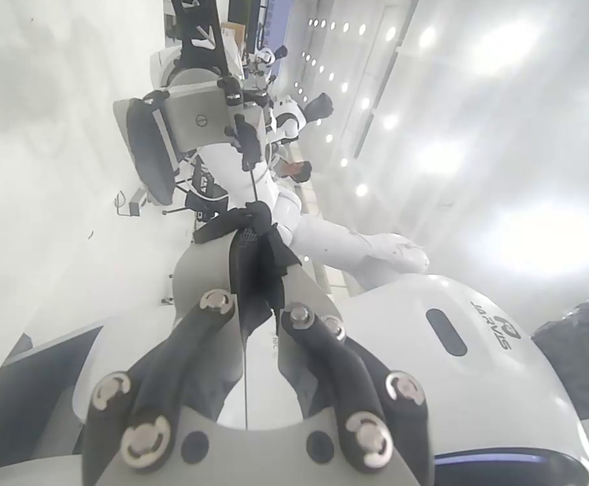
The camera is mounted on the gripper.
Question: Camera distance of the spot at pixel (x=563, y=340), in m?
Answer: 0.494 metres

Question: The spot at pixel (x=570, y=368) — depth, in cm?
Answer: 47.7 centimetres

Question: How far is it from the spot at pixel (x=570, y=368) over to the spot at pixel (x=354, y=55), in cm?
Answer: 686.1 centimetres

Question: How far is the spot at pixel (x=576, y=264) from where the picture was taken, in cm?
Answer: 383.8 centimetres

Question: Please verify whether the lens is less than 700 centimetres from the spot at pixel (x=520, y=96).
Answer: yes

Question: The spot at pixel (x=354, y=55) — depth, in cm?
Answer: 601.6 centimetres

